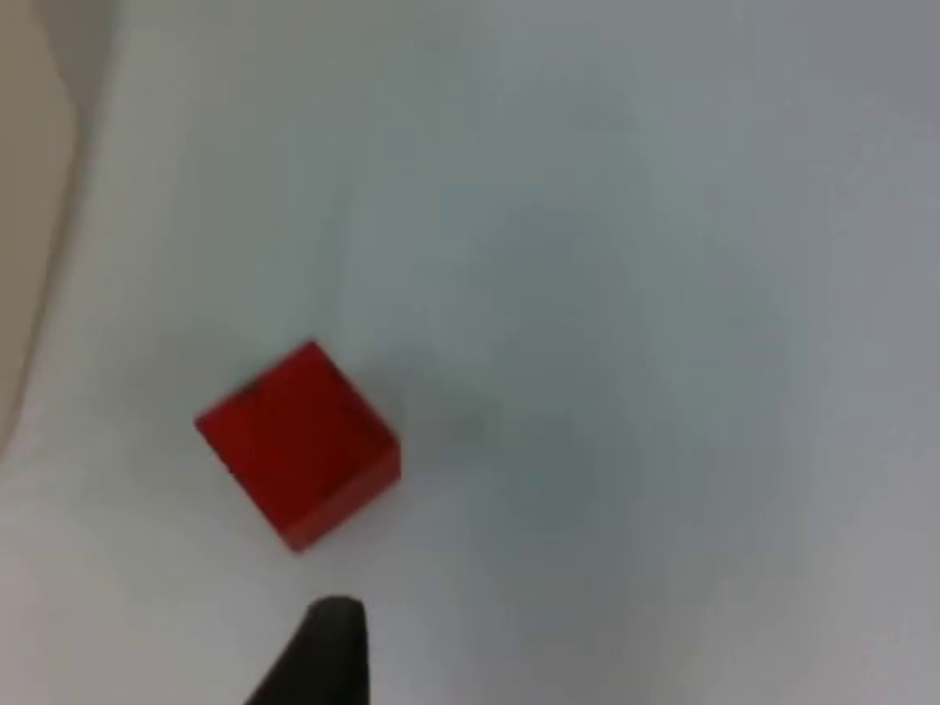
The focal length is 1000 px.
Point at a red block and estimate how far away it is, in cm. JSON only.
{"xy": [299, 446], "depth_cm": 32.3}
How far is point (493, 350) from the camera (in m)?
0.390
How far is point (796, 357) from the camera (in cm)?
39.0
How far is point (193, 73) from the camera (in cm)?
44.4
